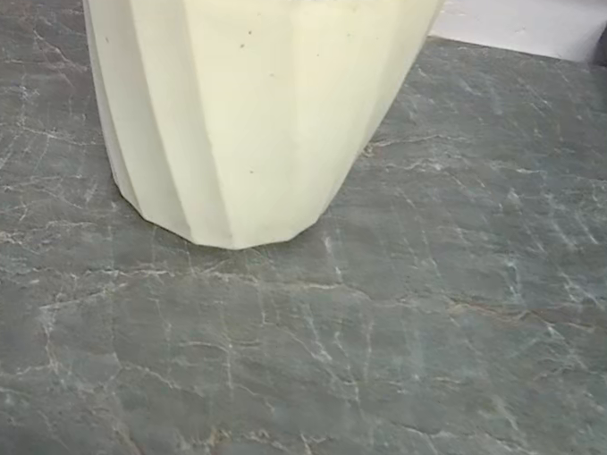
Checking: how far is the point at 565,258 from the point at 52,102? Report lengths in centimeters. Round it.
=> 25 cm
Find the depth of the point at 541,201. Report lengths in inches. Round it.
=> 13 in
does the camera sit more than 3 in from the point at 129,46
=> yes
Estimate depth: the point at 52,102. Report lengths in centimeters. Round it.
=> 30 cm
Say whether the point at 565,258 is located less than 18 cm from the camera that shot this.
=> no
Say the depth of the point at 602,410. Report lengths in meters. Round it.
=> 0.26 m
